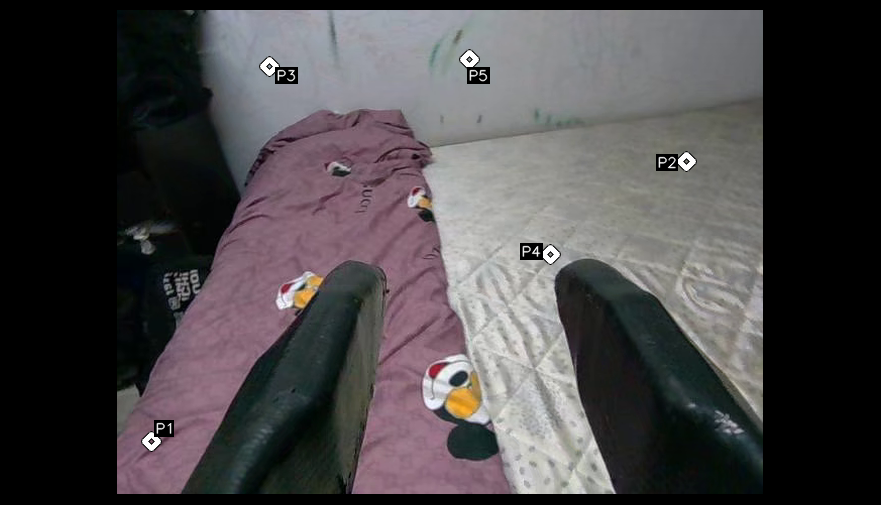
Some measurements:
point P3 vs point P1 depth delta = 25.9 inches
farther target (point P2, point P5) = point P5
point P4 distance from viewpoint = 28.2 inches
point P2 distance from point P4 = 21.0 inches
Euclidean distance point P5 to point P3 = 22.1 inches
